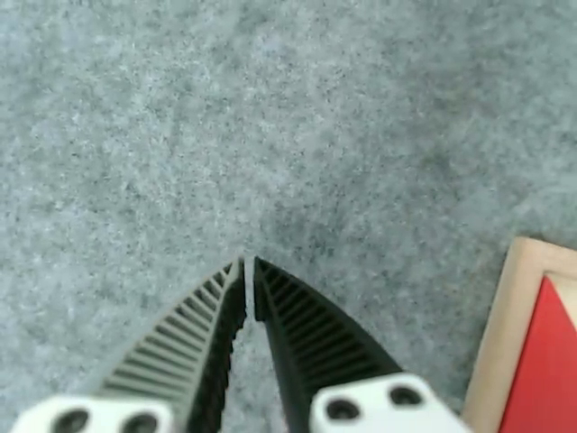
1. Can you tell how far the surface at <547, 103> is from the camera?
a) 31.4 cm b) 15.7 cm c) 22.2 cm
b)
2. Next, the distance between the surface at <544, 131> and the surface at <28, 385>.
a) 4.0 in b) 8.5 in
b)
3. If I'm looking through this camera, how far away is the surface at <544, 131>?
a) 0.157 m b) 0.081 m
a)
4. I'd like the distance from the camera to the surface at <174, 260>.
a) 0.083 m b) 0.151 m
b)
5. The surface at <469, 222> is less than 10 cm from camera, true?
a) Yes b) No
b)
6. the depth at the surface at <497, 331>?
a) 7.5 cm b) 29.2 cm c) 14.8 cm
c)
